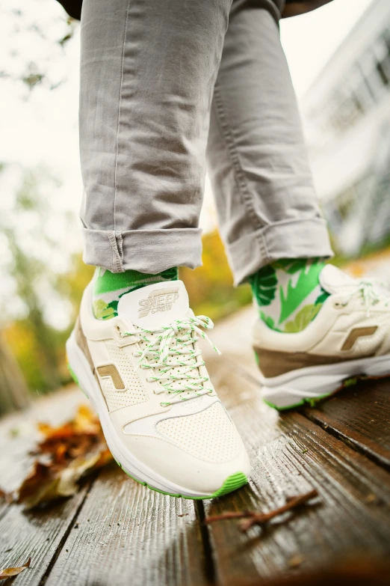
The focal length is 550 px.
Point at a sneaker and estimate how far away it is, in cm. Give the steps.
Pixel: (158, 393)
Endpoints: (90, 287), (210, 498)
Size in pixels = √((210 - 90)² + (498 - 287)²) = 243 px
Physical size ≈ 28.9 cm
Depth = focal length × physical size / size in pixels = 550 × 28.9 / 243 = 65.4 cm
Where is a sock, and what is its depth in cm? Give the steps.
Pixel: (120, 287)
Endpoints: (92, 300), (176, 266)
Size in pixels = √((176 - 92)² + (300 - 266)²) = 91 px
Physical size ≈ 11.7 cm
Depth = focal length × physical size / size in pixels = 550 × 11.7 / 91 = 70.7 cm
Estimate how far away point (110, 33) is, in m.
0.62
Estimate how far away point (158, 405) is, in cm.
64.1
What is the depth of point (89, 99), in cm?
64.3
